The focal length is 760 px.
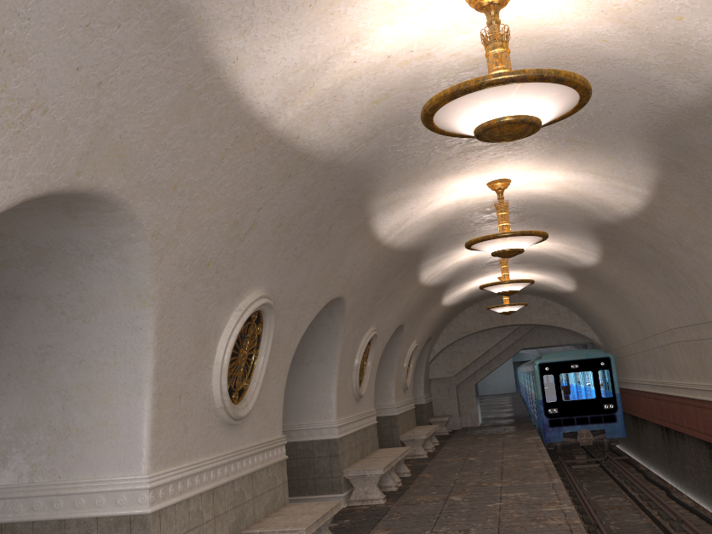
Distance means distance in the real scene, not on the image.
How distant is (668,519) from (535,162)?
7.82m

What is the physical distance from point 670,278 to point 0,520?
9.33m

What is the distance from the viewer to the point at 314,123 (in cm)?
552

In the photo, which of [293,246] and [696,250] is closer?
[293,246]

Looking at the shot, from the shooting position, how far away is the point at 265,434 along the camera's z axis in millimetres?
7889

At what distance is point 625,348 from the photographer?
18.8 meters

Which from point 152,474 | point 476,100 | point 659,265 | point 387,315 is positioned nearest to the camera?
point 476,100

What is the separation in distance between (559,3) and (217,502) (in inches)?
187

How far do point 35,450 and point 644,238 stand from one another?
818 centimetres

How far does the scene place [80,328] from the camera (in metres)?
5.29

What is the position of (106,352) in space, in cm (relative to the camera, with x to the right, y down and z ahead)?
(-175, 60, 534)

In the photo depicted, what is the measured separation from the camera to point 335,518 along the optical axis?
1014cm

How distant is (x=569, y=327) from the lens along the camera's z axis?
22778 mm

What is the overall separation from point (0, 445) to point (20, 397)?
39cm

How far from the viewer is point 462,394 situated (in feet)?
83.8

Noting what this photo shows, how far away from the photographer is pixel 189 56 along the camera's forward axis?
12.8ft

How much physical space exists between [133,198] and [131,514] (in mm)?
2318

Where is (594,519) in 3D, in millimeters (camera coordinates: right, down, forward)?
(3950, 4178, 12610)

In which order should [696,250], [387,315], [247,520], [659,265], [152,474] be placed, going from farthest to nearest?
1. [387,315]
2. [659,265]
3. [696,250]
4. [247,520]
5. [152,474]

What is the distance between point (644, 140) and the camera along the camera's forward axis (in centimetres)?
702

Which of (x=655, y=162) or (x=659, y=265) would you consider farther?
(x=659, y=265)

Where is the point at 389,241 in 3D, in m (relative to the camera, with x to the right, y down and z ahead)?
(0.44, -0.34, 9.97)
